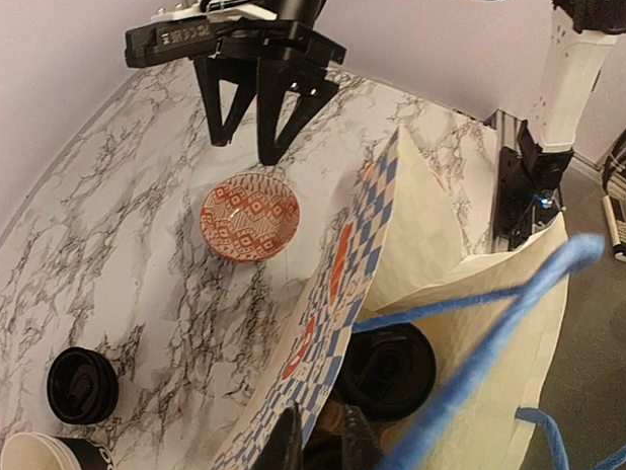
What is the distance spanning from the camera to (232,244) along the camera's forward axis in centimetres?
41.9

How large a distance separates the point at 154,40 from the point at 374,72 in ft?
1.968

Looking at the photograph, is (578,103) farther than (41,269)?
No

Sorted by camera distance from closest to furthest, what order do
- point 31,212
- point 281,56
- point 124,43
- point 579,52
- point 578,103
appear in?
point 281,56 < point 579,52 < point 578,103 < point 31,212 < point 124,43

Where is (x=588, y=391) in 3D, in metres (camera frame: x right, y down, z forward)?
(0.414, 0.233, 0.360)

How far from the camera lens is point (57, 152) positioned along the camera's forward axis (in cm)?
49.3

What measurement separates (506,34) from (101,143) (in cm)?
74.3

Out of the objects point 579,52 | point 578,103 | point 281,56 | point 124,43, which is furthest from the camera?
point 124,43

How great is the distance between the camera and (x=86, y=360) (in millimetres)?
313

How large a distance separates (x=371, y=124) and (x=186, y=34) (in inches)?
16.76

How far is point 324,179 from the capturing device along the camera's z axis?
0.489 meters

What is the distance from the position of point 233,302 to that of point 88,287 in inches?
8.20

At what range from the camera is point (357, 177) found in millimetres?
495

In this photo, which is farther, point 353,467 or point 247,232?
point 247,232

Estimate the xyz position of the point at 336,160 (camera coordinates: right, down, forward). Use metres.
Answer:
(0.036, -0.112, 0.507)

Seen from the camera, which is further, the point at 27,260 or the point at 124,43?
the point at 124,43

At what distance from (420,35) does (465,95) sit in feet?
0.522

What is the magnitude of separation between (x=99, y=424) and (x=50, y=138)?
1.580 ft

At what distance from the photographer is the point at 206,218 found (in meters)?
0.395

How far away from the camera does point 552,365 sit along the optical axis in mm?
380

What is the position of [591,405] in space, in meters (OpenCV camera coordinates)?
(0.418, 0.254, 0.350)

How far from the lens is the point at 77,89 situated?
48.7cm

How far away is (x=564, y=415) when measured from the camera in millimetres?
346
